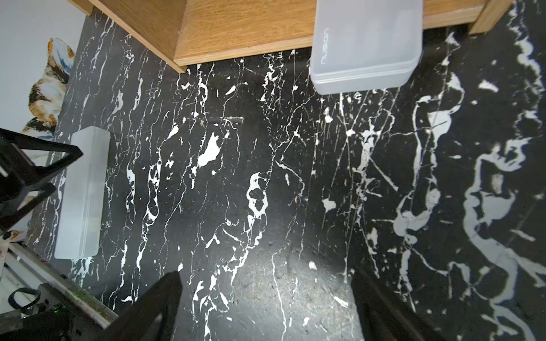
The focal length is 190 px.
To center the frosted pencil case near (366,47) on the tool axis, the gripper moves 0.072 m right and 0.102 m up.
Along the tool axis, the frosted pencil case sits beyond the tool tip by 0.100 m.
